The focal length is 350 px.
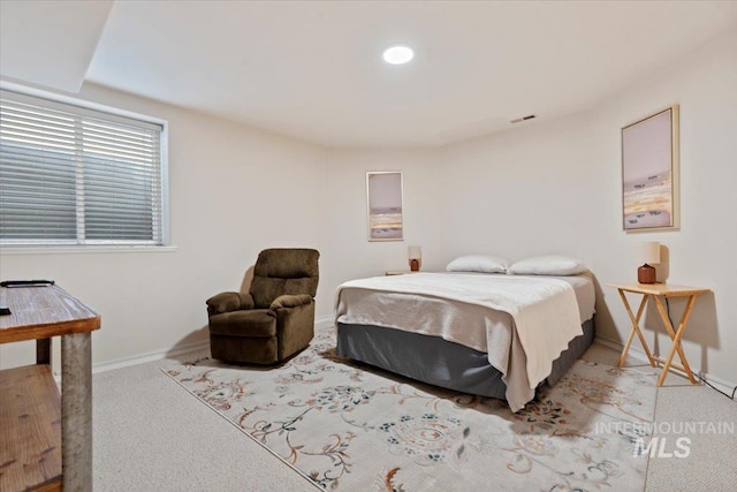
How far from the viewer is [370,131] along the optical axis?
14.1ft

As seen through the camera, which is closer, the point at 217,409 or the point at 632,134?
the point at 217,409

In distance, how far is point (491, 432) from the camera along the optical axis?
1.87 m

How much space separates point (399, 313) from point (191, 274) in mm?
2217

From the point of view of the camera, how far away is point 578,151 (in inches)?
148

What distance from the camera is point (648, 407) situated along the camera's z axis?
2.13 meters

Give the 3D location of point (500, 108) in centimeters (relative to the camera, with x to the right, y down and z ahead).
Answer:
(138, -144, 364)

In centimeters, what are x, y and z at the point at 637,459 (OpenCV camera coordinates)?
(126, 100, 162)

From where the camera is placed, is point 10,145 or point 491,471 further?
point 10,145

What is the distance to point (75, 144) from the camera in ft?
9.62

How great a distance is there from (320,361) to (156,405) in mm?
1267

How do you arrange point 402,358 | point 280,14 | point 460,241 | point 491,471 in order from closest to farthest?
point 491,471 < point 280,14 < point 402,358 < point 460,241

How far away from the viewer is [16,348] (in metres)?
2.57

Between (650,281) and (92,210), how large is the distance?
4.72m

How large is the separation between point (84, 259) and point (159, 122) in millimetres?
1434

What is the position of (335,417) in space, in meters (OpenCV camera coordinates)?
(-0.20, 1.02, 2.07)

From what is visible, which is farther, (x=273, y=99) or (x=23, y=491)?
(x=273, y=99)

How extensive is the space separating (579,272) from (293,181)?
3.42 meters

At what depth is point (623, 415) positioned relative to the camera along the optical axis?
2.04 meters

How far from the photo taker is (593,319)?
3555 millimetres

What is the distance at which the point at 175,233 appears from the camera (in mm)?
3398

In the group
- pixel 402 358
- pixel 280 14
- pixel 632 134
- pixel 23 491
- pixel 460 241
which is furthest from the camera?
pixel 460 241

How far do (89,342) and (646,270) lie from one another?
3534 millimetres
